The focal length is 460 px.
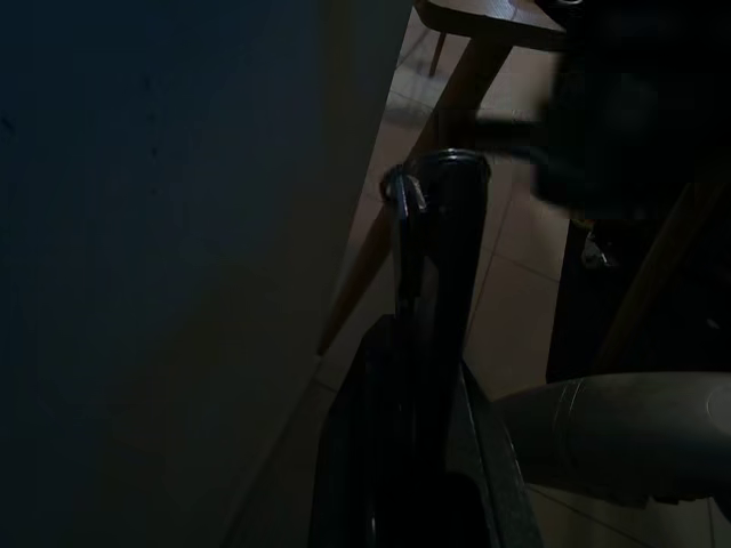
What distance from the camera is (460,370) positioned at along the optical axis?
0.258 feet

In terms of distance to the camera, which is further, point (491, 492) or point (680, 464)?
point (680, 464)

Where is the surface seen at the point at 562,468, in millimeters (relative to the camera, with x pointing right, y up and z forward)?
(148, -149, 355)

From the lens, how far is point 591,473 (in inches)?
13.36

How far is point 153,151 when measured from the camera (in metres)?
0.15

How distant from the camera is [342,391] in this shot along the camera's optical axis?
0.272 feet

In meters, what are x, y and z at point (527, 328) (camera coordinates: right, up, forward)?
(0.312, -0.102, 0.922)

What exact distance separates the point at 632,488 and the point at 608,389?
0.07m

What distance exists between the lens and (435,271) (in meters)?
0.07

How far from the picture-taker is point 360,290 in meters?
0.68

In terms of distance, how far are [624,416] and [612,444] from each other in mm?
22

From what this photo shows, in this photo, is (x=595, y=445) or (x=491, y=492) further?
(x=595, y=445)

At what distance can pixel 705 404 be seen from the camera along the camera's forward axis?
0.971ft

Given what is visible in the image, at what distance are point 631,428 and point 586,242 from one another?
28.79 inches

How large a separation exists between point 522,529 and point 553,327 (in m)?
0.95

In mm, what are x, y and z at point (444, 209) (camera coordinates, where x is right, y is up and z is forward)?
(11, 10, 70)

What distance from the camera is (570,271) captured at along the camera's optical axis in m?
0.99

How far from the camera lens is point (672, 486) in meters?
0.31

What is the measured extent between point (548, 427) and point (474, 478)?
335mm
